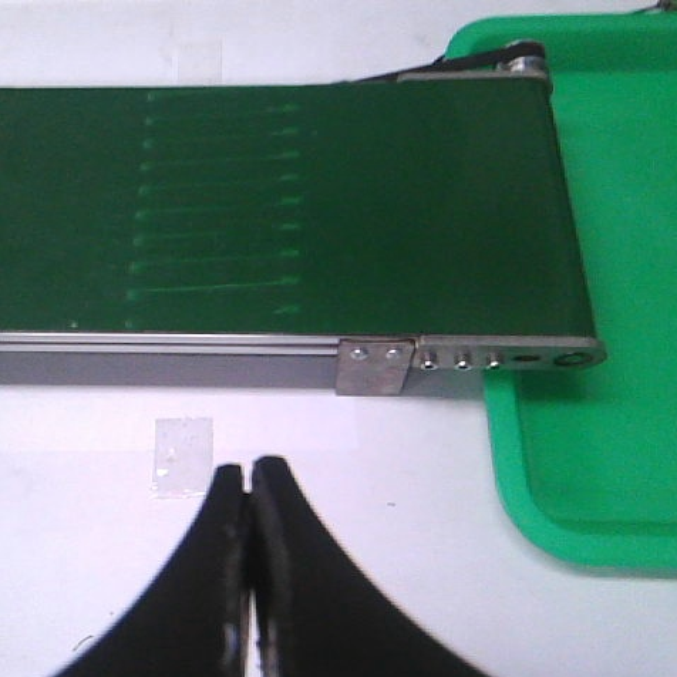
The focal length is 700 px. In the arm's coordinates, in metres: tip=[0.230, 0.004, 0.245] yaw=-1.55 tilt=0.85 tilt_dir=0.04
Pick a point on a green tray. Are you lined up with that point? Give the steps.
Green tray: at (598, 448)
Where the gripper would land, going straight down: (274, 636)
Offset right in the image: about 0.161 m
Offset up in the image: about 0.082 m
Image right, in the arm's axes = (cos(yaw), sin(yaw)) = (cos(-1.55), sin(-1.55)) = (0.021, -1.000)
Image up, in the arm's axes = (-sin(yaw), cos(yaw)) = (1.000, 0.021)
Move = offset right * image right + offset up * image up = 0.161 * (0.021, -1.000) + 0.082 * (1.000, 0.021) = (0.085, -0.159) m
Goal = tip + move = (0.230, 0.004) + (0.085, -0.159) = (0.315, -0.155) m
Length of the move = sqrt(0.085^2 + (-0.159)^2) = 0.180 m
Lined up (within 0.02 m)? 0.180 >= 0.02, so no
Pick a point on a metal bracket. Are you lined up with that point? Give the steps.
Metal bracket: at (373, 366)
Where the gripper would land, going straight down: (274, 636)
Offset right in the image: about 0.050 m
Offset up in the image: about 0.111 m
Image right, in the arm's axes = (cos(yaw), sin(yaw)) = (cos(-1.55), sin(-1.55)) = (0.021, -1.000)
Image up, in the arm's axes = (-sin(yaw), cos(yaw)) = (1.000, 0.021)
Move = offset right * image right + offset up * image up = 0.050 * (0.021, -1.000) + 0.111 * (1.000, 0.021) = (0.112, -0.048) m
Goal = tip + move = (0.230, 0.004) + (0.112, -0.048) = (0.342, -0.044) m
Length of the move = sqrt(0.112^2 + (-0.048)^2) = 0.122 m
Lined up (within 0.02 m)? 0.122 >= 0.02, so no
